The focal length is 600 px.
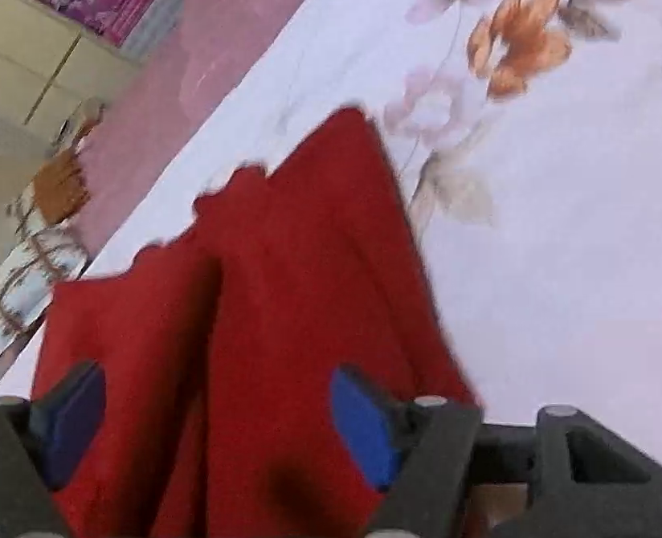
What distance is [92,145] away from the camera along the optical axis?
2036 mm

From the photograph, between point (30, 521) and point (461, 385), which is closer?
point (30, 521)

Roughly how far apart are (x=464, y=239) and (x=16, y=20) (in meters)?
2.537

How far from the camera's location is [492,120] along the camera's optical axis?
0.226m

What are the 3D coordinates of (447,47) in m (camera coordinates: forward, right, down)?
(0.264, 0.057, -0.101)

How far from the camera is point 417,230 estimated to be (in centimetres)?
23.5

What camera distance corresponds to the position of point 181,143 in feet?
4.279

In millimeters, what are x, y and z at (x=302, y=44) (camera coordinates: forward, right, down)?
(375, -15, -146)

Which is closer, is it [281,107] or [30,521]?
[30,521]

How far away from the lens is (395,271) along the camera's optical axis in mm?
220

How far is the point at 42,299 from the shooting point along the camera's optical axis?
1392 mm

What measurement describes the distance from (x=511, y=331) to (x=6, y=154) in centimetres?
253.9

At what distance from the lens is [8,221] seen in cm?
197.5

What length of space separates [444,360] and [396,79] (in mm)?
154

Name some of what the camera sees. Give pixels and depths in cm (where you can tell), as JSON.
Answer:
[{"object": "garment", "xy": [276, 333]}, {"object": "bedspread", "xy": [638, 173], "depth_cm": 16.9}]

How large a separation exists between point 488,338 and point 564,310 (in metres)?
0.028

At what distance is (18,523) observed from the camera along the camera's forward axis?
0.186 ft

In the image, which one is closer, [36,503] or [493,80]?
[36,503]
